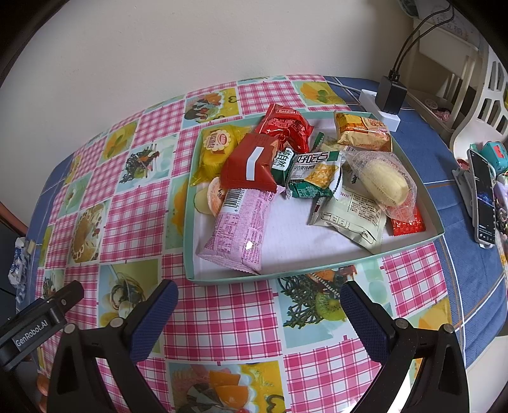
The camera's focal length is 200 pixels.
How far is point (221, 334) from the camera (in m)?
0.168
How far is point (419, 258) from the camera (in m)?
0.171
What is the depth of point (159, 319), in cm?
7.9
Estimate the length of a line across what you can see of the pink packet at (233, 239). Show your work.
Actual span ≈ 7.7 cm
Edge pixels: (227, 267), (244, 189)
Span in the image = √((244 - 227)² + (267 - 189)²) = 80 px
